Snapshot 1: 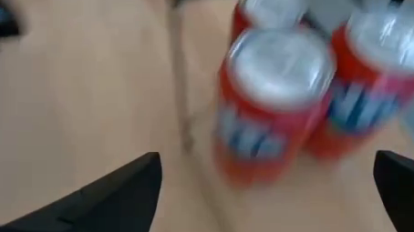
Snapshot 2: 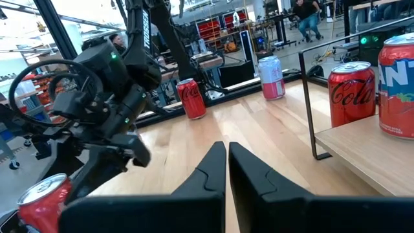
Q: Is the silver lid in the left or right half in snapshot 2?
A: left
